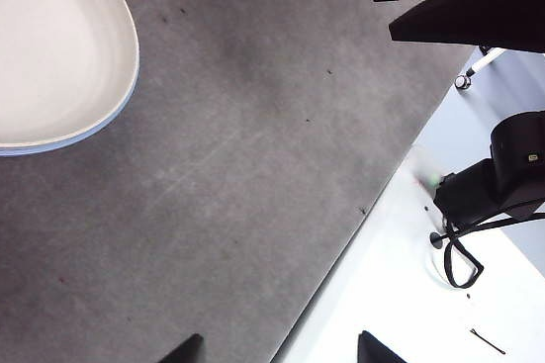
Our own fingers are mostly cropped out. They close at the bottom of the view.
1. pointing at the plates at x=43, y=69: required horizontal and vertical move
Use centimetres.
left: 16.0 and up: 7.1
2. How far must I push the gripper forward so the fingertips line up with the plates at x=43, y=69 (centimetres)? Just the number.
21.5
